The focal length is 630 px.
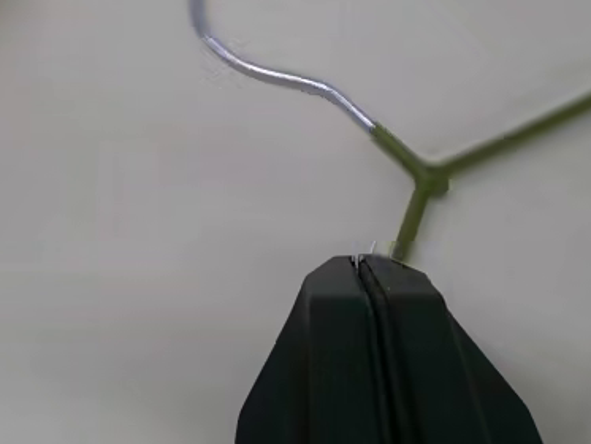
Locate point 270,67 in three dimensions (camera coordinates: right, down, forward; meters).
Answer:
(-0.007, -0.042, 0.171)

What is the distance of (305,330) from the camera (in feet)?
0.238

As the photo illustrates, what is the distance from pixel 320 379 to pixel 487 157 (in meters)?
0.117

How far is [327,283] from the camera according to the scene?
0.081 m

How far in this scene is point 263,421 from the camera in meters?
0.065

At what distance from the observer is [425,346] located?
0.222 ft

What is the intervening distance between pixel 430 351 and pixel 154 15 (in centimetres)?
14.0

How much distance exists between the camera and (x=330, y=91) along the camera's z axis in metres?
0.169

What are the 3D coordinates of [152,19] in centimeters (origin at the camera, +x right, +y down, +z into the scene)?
(-4.0, -5.6, 17.3)

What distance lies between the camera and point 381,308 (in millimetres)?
73

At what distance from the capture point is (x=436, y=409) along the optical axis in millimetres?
61

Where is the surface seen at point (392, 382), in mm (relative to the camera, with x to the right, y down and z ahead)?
(10, 17, 65)

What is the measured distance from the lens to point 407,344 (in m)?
0.067

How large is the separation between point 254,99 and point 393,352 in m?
0.111

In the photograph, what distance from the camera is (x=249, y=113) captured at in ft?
0.536
